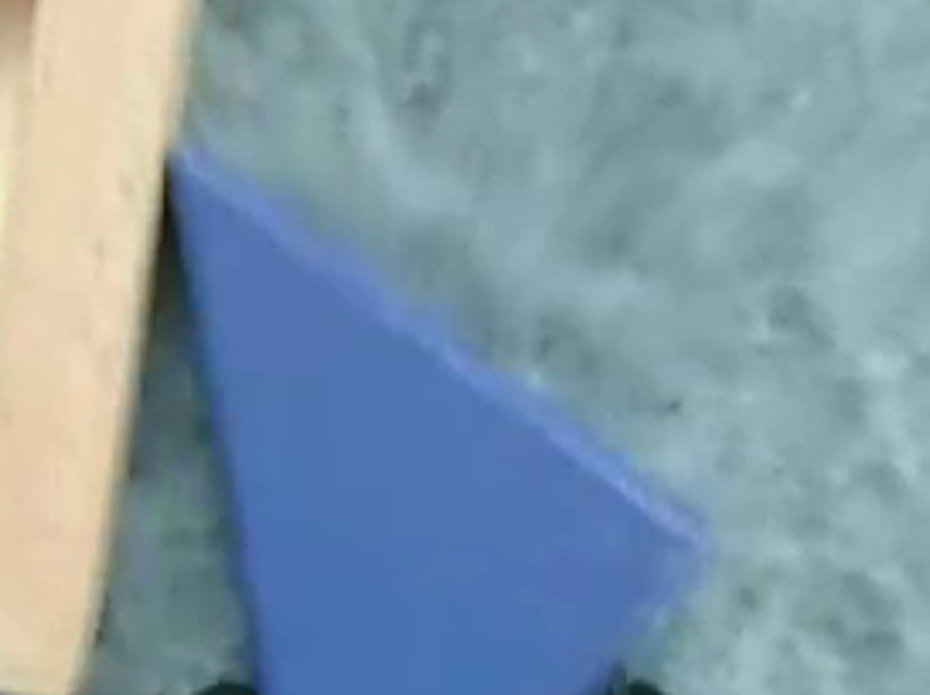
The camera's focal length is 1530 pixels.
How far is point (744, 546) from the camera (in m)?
0.117
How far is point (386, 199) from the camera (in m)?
0.110
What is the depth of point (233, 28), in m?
0.107
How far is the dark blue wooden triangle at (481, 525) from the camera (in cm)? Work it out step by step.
Physical size ≈ 2.9 cm
Endpoints: (241, 567), (651, 497)
Apparent size = √((651 - 241)² + (567 - 497)²) = 416 px
Depth = focal length · physical size / apparent size = 1530 · 2.9 / 416 = 10.7 cm
